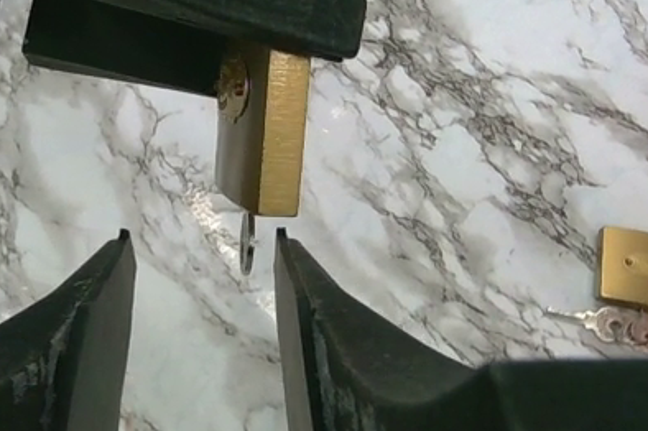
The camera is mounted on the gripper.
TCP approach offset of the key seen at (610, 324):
8.9cm.
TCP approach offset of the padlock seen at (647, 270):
11.2cm.
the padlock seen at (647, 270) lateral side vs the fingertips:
Right.
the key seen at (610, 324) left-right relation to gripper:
Right.
